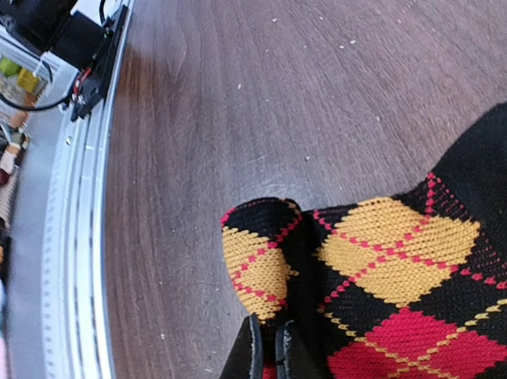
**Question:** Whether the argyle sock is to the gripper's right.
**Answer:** yes

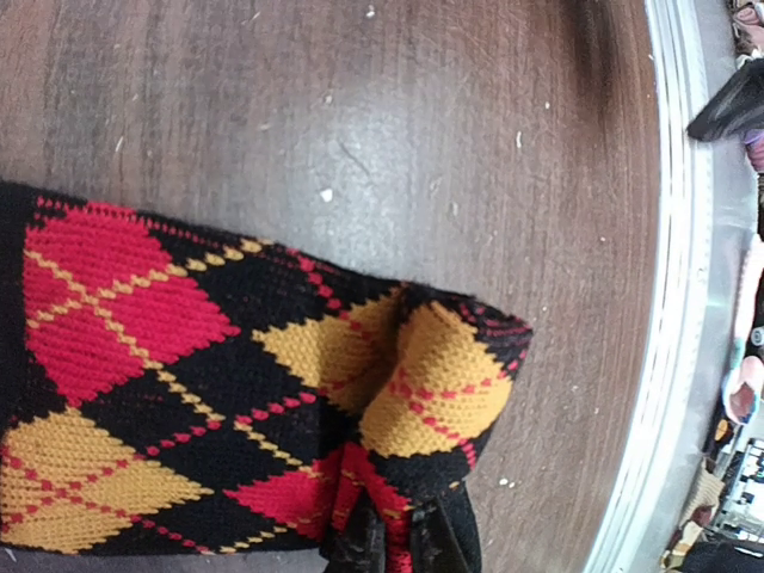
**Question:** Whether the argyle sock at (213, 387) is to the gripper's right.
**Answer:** no

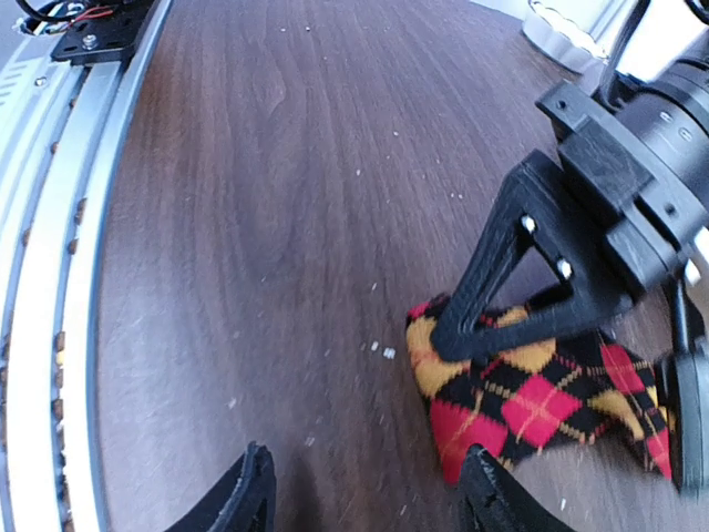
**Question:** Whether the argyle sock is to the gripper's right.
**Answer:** yes

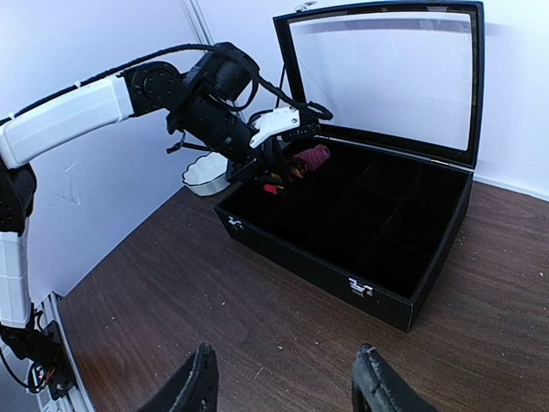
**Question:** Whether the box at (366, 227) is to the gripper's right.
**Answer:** yes

